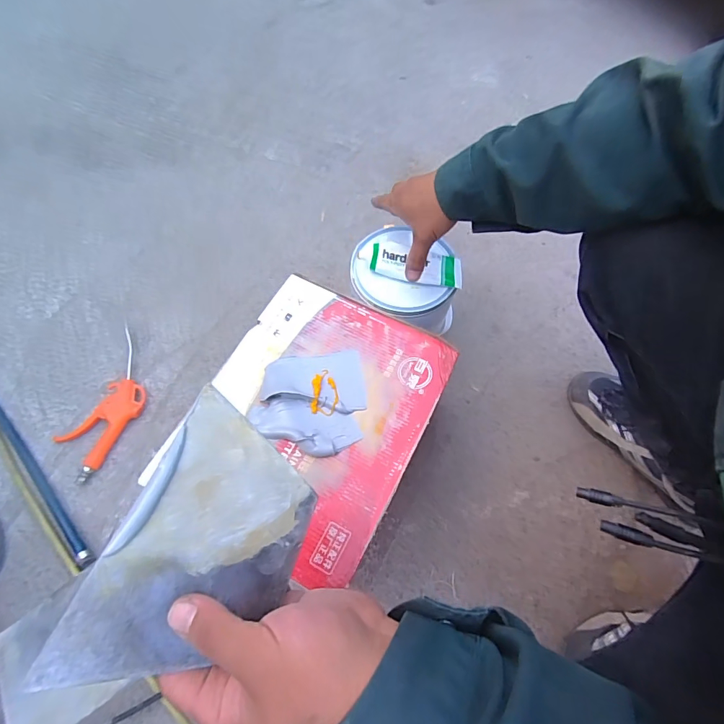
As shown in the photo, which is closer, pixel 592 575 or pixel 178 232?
pixel 592 575

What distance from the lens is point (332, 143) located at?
0.932m

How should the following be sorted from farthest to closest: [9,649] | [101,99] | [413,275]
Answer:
[101,99] → [413,275] → [9,649]

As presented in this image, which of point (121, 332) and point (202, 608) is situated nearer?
point (202, 608)

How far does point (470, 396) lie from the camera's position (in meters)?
0.680

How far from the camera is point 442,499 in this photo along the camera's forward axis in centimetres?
61.3

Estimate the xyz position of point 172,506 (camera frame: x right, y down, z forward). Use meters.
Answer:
(-0.118, 0.090, 0.258)

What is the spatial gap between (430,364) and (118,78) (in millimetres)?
1085

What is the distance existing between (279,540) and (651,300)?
1.289 ft

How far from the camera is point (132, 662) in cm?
22.0

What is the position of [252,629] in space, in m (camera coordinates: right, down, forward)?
(-0.058, 0.140, 0.217)

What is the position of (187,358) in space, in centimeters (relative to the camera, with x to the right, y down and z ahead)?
(-29.8, -0.7, 70.5)

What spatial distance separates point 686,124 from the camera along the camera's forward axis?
0.304 metres

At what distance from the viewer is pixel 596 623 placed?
528mm

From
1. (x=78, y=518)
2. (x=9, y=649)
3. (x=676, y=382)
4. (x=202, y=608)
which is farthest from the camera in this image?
(x=78, y=518)

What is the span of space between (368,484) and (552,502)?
33.3 centimetres

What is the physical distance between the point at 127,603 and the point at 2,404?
0.629 meters

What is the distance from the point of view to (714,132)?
0.289m

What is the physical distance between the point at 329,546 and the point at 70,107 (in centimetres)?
115.8

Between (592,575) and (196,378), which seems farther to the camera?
(196,378)

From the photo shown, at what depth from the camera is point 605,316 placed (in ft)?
1.423

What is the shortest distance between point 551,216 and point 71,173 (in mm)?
971

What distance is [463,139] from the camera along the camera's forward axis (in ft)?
3.152
